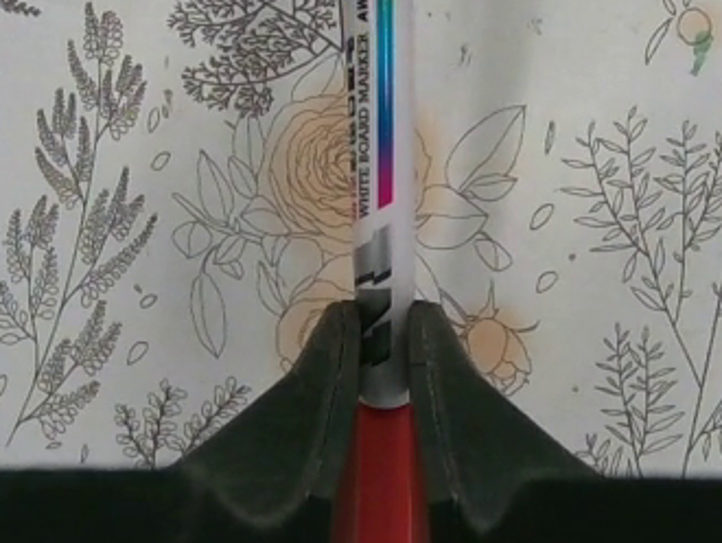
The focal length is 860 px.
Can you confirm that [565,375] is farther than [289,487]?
Yes

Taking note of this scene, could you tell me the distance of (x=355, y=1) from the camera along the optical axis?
0.412ft

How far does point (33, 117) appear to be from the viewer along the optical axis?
0.214m

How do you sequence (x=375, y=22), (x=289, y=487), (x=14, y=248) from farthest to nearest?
(x=14, y=248) → (x=375, y=22) → (x=289, y=487)

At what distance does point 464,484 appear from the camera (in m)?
0.076

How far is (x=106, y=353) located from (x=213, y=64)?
7.6 cm

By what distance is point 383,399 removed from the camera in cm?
14.1

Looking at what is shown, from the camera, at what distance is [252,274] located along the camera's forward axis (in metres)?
0.212

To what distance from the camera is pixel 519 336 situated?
0.675ft

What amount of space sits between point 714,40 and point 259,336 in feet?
0.424

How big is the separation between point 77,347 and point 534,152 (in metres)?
0.122

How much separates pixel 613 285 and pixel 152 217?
4.45 inches

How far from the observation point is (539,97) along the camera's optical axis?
20.0 cm

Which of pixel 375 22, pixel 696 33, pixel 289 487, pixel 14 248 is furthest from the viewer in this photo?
pixel 14 248

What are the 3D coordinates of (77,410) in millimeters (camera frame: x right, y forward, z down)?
(-70, 219, 34)

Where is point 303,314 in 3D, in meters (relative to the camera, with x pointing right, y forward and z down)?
(-0.014, 0.211, 0.010)

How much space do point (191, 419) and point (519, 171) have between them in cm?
10.0

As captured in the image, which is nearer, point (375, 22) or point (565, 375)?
point (375, 22)

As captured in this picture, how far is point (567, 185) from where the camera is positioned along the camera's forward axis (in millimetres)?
201

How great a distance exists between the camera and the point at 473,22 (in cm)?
20.0

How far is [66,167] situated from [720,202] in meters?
0.159

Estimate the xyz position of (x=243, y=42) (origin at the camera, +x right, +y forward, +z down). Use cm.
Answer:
(-2.8, 20.7, -5.6)

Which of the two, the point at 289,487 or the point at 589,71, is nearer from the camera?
the point at 289,487
